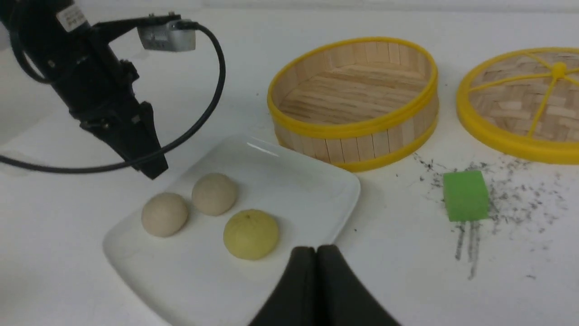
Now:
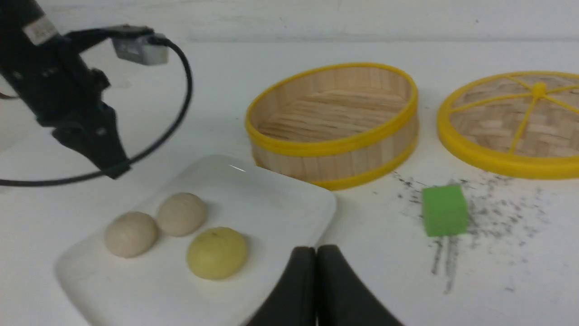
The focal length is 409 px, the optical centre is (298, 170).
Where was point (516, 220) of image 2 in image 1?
[536, 206]
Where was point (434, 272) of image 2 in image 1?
[457, 258]
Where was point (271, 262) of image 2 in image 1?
[301, 243]
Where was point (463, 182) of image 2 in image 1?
[483, 165]
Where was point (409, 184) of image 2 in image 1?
[429, 166]
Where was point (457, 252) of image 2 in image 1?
[479, 238]
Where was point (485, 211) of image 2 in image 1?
[505, 196]
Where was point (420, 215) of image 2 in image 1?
[442, 199]
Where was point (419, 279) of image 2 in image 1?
[441, 260]
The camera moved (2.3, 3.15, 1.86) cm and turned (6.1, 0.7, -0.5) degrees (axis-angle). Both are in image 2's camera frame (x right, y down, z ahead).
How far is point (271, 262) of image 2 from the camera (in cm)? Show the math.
In image 1: (301, 243)
Lens distortion: small
With the camera's turn undone = (301, 243) rotated by (-6.1, -0.7, 0.5) degrees = (295, 289)
Disparity in y = 289 - 262 = 27 px
Pixels from centre = 289 - 170 = 119 px
Depth = (focal length * move down - pixels from centre * move ahead) / disparity = (409 * 3.15 - 119 * 1.86) / 27 = (1288.35 - 221.34) / 27 = 1067.01 / 27 = 39.5 cm
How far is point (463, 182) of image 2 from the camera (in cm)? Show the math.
In image 1: (483, 165)
Lens distortion: small
With the camera's turn undone = (483, 165) rotated by (-6.1, -0.7, 0.5) degrees = (478, 210)
Disparity in y = 210 - 182 = 28 px
Pixels from centre = 210 - 170 = 40 px
Depth = (focal length * move down - pixels from centre * move ahead) / disparity = (409 * 3.15 - 40 * 1.86) / 28 = (1288.35 - 74.4) / 28 = 1213.95 / 28 = 43.4 cm
